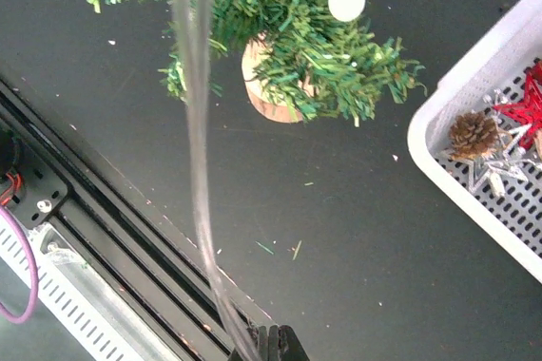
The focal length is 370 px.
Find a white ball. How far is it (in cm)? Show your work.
Pixel: (347, 1)
Edges: (328, 4), (364, 4)
Size in the image = 364 - 328 = 36 px
True size ≈ 1.5 cm
Distance from the camera = focal length · true size / size in the image = 370 · 1.5 / 36 = 15.4 cm
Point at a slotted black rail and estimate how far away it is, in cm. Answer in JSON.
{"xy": [99, 234], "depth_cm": 43.4}
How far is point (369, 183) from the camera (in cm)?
41.0
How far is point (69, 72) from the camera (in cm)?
45.8
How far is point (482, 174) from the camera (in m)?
0.39
